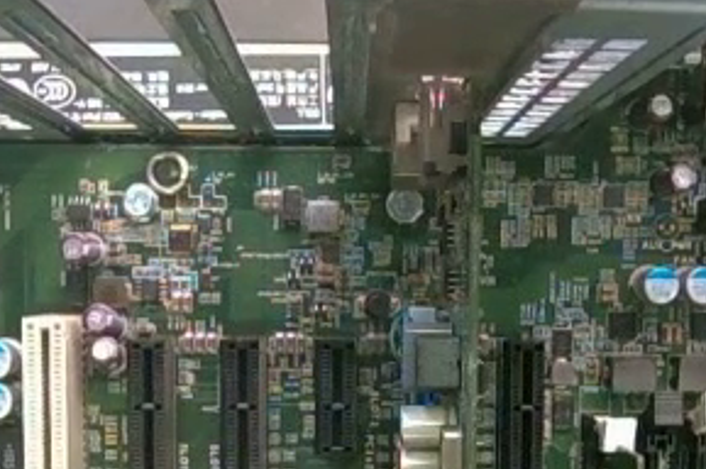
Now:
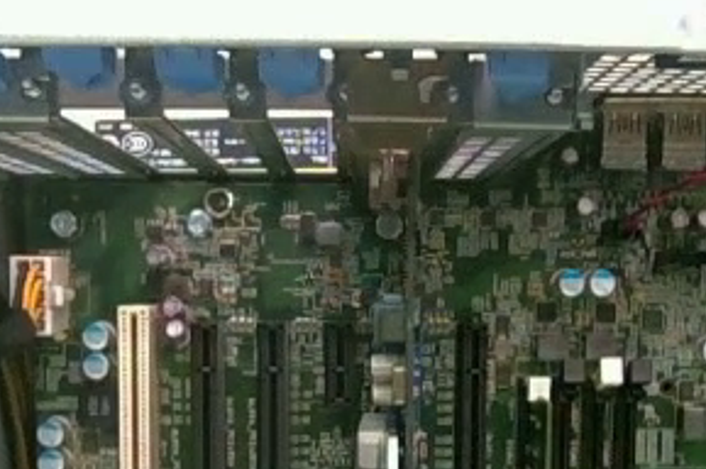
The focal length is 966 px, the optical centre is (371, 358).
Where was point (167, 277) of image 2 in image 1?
[96, 276]
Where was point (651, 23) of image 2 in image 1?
out of view
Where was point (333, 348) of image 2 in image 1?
[328, 375]
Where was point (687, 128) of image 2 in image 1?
out of view
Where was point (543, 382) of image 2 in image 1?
[626, 424]
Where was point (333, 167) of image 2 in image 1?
[328, 123]
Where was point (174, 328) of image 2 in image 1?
[104, 348]
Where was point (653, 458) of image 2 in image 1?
out of view
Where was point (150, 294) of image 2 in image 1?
[72, 300]
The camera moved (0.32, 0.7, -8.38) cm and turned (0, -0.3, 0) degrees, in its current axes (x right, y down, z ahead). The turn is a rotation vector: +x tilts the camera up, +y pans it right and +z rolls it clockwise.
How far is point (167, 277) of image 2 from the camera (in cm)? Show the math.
Same point in image 1: (96, 276)
Lens distortion: small
Corrected for the turn = (96, 276) rotated by (0, 0.3, 0) degrees = (101, 276)
Disparity in x = 101 - 167 = -66 px
Pixels from centre = 101 - 371 = -270 px
Depth = (focal length × move right - pixels from centre × move ahead) / disparity = (966 × 0.32 - (-270) × (-8.38)) / (-66) = (309.12 - 2262.6) / (-66) = -1953.48 / (-66) = 29.6 cm
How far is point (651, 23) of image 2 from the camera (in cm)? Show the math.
Same point in image 1: out of view, so can't triangulate
Depth by eye ≈ 14.8 cm
